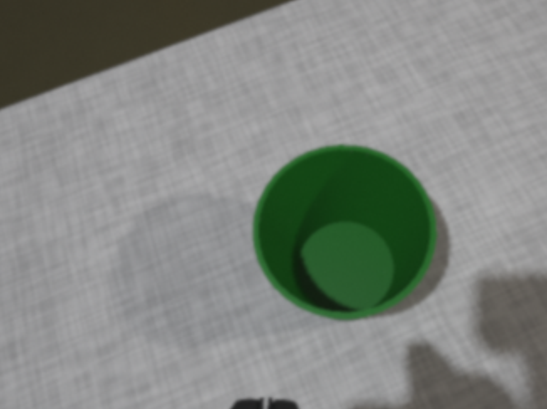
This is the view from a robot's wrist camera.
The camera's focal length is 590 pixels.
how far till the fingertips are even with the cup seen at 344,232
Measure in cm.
24.0 centimeters
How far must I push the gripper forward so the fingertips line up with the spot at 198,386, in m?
0.186 meters
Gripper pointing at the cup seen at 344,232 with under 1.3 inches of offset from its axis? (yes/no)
no
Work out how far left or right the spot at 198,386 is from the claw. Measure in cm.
left 5.8 centimeters
